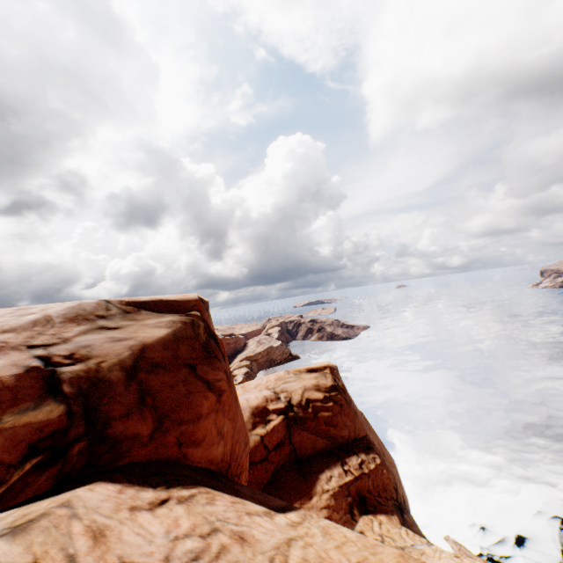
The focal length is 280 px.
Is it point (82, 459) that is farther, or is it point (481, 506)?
point (481, 506)

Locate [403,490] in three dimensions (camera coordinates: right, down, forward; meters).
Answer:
(11.52, 19.76, 26.62)

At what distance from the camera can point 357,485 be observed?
18.0 meters

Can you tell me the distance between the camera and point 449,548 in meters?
27.5

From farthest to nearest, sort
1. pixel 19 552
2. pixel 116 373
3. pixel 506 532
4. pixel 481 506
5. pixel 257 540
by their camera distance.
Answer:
pixel 481 506
pixel 506 532
pixel 116 373
pixel 257 540
pixel 19 552

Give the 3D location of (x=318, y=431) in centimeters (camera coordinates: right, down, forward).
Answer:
(272, 1116, 2094)

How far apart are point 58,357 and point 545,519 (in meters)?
45.4

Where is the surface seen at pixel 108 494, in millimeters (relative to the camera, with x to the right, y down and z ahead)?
(-2833, 3496, 4613)

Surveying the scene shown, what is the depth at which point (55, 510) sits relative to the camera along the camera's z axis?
3898 millimetres

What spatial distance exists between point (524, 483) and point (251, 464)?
37.7m

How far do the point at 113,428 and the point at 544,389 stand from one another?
7475cm

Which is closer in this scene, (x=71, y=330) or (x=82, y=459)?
(x=82, y=459)

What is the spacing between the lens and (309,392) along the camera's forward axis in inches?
924

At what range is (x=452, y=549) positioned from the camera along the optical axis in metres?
27.4

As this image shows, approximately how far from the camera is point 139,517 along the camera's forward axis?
14.5 ft

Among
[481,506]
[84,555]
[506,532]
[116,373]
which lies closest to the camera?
[84,555]

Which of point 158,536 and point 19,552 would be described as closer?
point 19,552

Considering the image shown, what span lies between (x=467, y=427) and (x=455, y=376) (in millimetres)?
23115

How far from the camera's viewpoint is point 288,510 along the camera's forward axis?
258 inches

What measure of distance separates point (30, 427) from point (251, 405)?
17.2 metres

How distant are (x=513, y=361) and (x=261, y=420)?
77991 mm

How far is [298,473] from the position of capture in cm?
1814

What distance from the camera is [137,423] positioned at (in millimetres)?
6016
